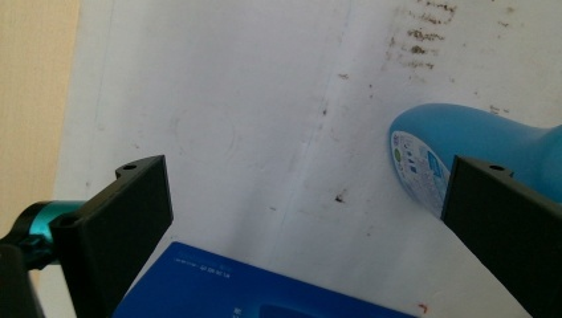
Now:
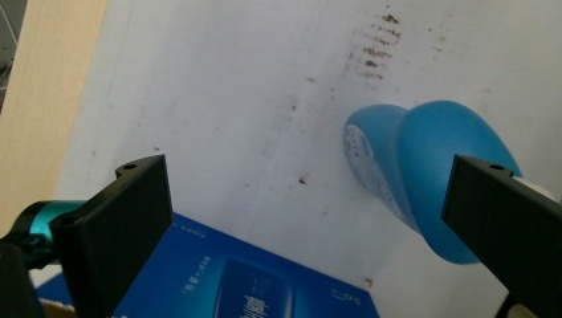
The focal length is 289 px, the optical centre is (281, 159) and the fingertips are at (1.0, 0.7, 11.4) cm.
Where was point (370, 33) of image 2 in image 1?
[416, 11]
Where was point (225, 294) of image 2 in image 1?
out of view
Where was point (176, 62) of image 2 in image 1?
[176, 68]
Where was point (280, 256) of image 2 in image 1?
[316, 286]
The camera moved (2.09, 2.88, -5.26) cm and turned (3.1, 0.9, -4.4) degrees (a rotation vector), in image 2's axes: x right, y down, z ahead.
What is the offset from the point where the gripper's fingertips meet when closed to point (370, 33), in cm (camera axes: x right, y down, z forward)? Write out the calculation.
In image 1: (416, 11)
Lens distortion: small
Without the rotation = (416, 11) rotated by (-3.1, -0.9, 4.4) degrees = (417, 41)
Shift in x = 417 − 370 = 47 px
Pixels from centre = 417 − 281 = 136 px
Depth = (focal length × move right − pixels from centre × move ahead) / shift = (289 × 2.09 − 136 × (-5.26)) / 47 = (604.01 − (-715.36)) / 47 = 1319.37 / 47 = 28.1 cm
Right of the camera ≈ 8.8 cm
Down from the camera ≈ -12.3 cm
Offset = (right, down, depth) − fingertips = (8.8, -12.3, 28.1) − (1.0, 0.7, 11.4) = (7.8, -13.0, 16.7) cm
Between the fingers? no
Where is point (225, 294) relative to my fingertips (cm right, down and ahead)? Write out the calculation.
In image 1: out of view, so can't triangulate
Depth ≈ 21.5 cm
Right of the camera ≈ -4.1 cm
Down from the camera ≈ 10.2 cm
Offset = (right, down, depth) − fingertips = (-4.1, 10.2, 21.5) − (1.0, 0.7, 11.4) = (-5.1, 9.5, 10.1) cm
Between the fingers? no
